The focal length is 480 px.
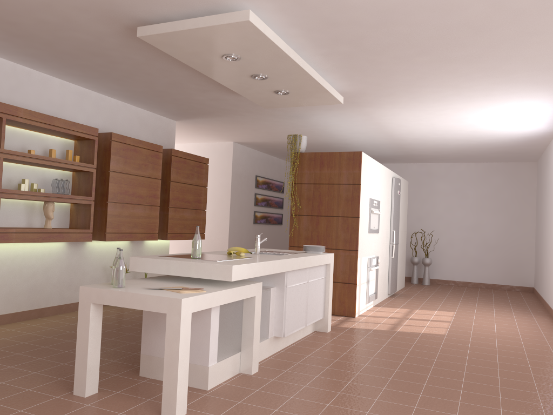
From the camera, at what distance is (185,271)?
3.15 metres

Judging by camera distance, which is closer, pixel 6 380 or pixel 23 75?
pixel 6 380

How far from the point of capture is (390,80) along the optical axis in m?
4.59

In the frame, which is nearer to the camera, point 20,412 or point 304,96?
point 20,412

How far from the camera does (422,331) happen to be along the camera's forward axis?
5.11 meters

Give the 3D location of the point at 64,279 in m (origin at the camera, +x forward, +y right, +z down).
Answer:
(5.19, -2.30, 0.78)

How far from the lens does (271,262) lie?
3538mm

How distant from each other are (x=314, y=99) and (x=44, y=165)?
2698 mm

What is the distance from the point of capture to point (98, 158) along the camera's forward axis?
5.34 m

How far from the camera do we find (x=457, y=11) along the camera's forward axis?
10.2 feet

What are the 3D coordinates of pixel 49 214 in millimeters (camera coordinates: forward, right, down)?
(4690, -2224, 71)

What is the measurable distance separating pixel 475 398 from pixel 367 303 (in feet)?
10.1

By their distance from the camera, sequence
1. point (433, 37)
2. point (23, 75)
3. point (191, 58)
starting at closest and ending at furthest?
point (433, 37)
point (191, 58)
point (23, 75)

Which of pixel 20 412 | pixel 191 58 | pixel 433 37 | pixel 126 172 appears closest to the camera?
pixel 20 412

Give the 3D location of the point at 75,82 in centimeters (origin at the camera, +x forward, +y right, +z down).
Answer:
(516, -217, -135)

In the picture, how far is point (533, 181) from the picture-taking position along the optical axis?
9.22 m

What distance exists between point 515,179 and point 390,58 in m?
6.54

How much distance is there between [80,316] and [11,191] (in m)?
1.91

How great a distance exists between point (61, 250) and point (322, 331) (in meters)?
2.90

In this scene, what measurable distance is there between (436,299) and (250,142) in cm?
408

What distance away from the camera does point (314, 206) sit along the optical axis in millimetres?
6005

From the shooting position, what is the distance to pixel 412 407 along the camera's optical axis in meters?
2.91
